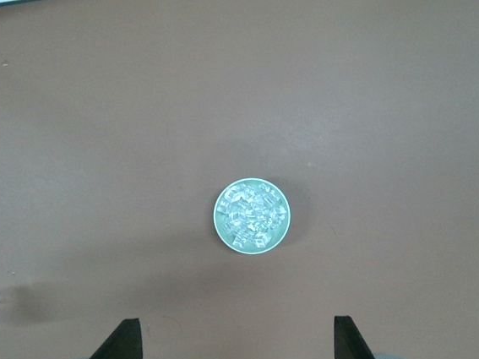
Do we move right or left to line up with the green bowl at <277, 234>?
Right
fingertips to the green bowl at <277, 234>, forward component along the tool axis only?
Approx. 42.1 cm
